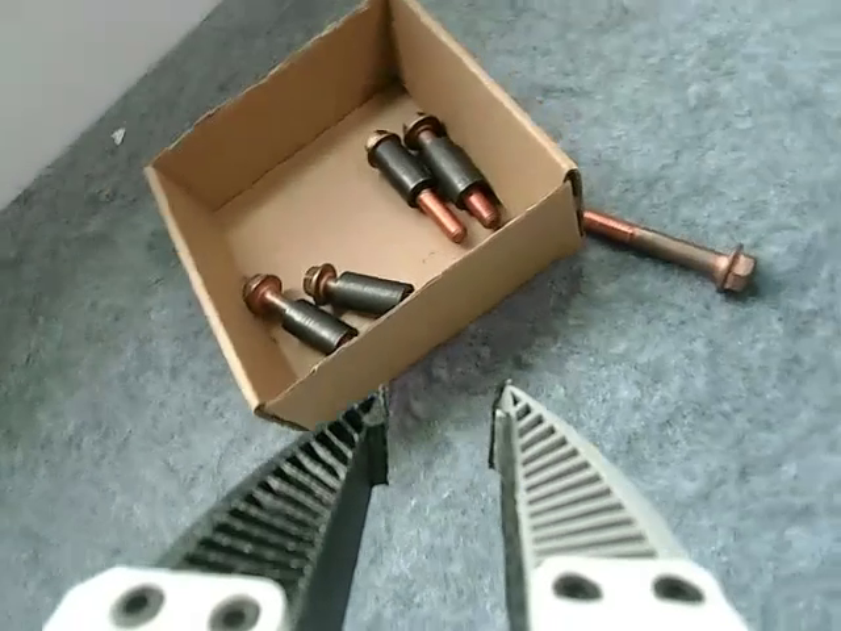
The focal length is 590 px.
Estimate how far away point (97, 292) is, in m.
0.354
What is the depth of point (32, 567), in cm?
30.2
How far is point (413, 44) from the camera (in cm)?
29.4
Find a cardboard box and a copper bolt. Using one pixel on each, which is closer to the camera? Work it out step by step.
Cardboard box: pixel (270, 189), depth ≈ 33.6 cm
Copper bolt: pixel (731, 270), depth ≈ 22.9 cm
Comparison: 22.9 < 33.6
Closer to the camera: copper bolt
